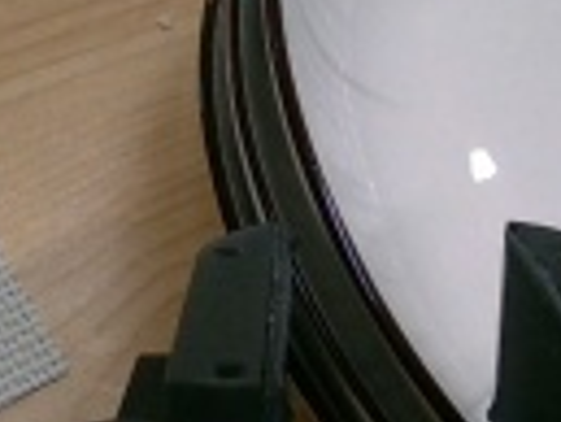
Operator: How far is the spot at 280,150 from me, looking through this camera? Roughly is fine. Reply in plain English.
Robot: It's about 10 cm away.
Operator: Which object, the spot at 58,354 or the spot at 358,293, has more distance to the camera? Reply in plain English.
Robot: The spot at 58,354 is deeper.
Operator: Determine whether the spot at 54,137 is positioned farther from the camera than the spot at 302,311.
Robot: Yes.
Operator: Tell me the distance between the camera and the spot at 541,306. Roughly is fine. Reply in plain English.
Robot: It's roughly 8 cm from the lens.
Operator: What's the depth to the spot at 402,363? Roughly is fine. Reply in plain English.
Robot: About 9 cm from the camera.
